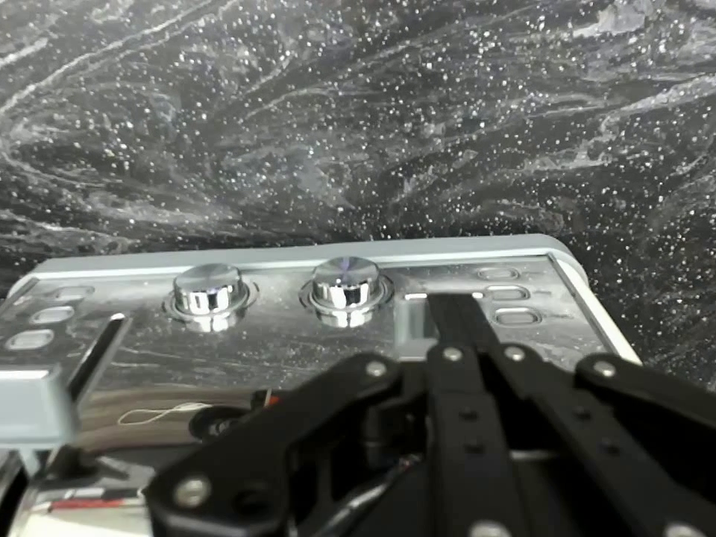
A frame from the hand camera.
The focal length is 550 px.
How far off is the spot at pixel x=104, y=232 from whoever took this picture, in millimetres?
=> 272 millimetres
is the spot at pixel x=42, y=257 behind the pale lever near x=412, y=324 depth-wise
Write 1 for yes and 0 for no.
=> 1
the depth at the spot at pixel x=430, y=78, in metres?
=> 0.244 metres
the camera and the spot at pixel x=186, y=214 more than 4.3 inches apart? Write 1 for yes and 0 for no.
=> 1
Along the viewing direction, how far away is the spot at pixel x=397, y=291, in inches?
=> 9.0 inches
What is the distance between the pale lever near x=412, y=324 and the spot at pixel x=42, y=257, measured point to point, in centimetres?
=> 20.7 centimetres
